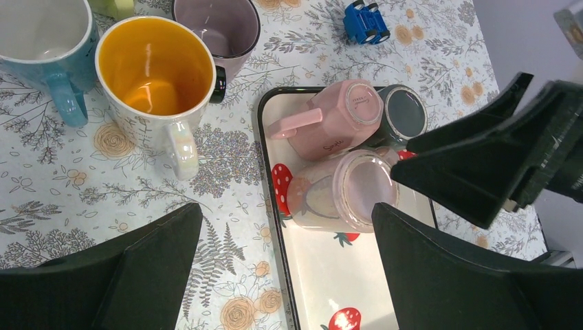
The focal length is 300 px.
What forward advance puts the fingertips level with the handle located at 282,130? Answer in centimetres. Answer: 16.8 centimetres
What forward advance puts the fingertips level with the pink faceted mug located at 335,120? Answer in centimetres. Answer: 15.9 centimetres
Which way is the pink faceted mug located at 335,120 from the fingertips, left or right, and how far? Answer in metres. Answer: Right 0.047 metres
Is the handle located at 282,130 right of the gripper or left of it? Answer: Left
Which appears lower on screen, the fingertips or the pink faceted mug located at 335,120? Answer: The fingertips
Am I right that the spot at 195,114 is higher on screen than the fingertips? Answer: Yes
